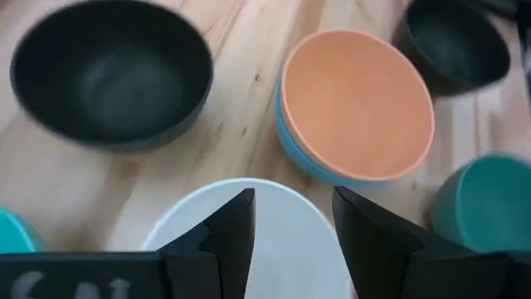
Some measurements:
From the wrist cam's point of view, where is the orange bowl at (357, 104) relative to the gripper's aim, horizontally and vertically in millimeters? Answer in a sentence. For a straight-on approach to the orange bowl at (357, 104), shift the end effector 89 millimeters to the right and 3 millimeters up.
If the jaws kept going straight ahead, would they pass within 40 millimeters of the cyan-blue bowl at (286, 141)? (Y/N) Y
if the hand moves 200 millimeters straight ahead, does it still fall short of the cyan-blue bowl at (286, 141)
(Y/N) N
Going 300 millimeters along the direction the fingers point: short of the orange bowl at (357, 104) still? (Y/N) N
